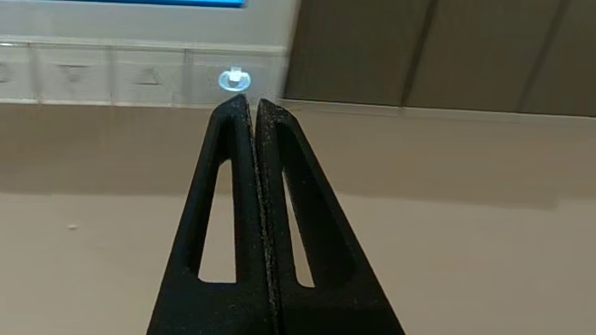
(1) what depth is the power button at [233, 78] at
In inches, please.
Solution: approx. 4.7 inches
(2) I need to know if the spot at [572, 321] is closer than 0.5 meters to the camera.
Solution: yep
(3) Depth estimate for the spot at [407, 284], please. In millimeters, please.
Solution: approx. 212 millimeters
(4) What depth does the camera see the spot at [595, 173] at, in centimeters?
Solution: approx. 18.7 centimeters
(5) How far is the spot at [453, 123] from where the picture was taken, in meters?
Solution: approx. 0.162 meters
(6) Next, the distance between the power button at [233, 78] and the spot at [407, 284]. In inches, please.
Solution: approx. 4.8 inches
